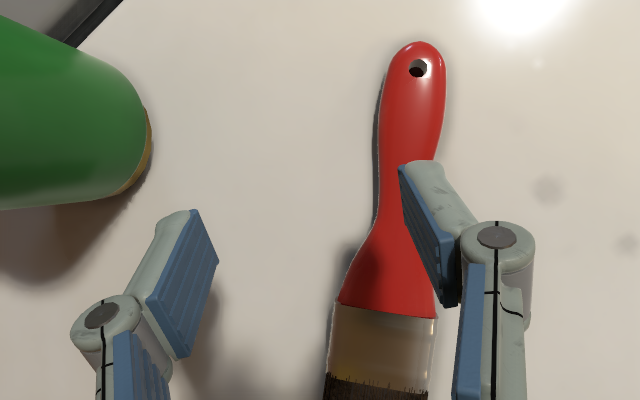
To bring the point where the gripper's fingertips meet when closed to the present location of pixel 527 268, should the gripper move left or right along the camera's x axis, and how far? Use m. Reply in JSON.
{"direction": "right", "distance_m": 0.048}

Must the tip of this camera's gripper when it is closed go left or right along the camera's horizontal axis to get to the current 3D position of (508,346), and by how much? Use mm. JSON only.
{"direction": "right", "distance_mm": 38}

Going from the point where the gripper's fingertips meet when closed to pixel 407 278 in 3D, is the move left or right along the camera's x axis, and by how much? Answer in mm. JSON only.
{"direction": "right", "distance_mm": 47}

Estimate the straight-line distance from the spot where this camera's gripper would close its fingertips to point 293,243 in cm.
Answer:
9.1

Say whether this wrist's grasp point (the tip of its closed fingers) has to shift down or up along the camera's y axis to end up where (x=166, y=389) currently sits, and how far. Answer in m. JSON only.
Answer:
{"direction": "down", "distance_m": 0.034}

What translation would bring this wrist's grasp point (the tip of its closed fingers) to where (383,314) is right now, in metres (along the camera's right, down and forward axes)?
(0.036, 0.045, 0.067)

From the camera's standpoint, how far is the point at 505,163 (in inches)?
7.74

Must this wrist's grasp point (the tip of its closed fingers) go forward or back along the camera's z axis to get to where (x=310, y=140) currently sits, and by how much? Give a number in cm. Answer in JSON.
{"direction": "forward", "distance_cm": 8.5}

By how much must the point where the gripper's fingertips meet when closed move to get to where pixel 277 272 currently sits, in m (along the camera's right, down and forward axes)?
(-0.018, 0.029, 0.091)

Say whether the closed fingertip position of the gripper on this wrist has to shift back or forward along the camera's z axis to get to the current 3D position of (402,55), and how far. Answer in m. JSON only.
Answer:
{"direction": "forward", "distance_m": 0.062}

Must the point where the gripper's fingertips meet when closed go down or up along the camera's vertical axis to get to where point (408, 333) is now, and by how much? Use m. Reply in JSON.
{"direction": "down", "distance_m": 0.054}

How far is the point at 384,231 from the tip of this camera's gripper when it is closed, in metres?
0.08

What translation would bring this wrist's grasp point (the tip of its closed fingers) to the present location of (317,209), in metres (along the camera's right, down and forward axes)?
(0.004, -0.005, 0.086)

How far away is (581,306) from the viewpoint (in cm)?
19.5

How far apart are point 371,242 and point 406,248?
0.055 feet

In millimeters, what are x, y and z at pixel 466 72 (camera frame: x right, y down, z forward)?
(72, -62, 197)

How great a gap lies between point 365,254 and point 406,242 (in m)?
0.02

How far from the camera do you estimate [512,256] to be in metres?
0.08

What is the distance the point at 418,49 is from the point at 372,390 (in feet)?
0.54

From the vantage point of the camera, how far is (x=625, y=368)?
19.3 centimetres
